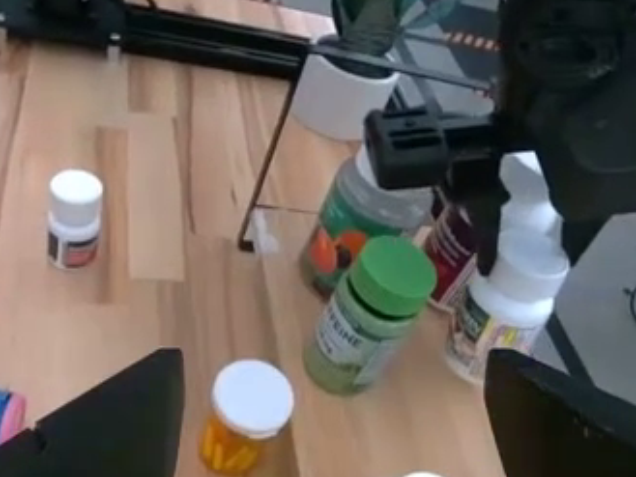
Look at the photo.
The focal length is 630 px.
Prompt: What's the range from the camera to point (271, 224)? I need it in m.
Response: 0.470m.

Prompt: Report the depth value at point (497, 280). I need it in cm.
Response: 36.3cm.

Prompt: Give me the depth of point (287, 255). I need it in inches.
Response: 17.8in.

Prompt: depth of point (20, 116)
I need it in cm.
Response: 52.9cm.

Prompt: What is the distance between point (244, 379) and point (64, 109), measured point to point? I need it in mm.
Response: 344mm.

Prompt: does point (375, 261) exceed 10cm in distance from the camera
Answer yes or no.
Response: Yes.

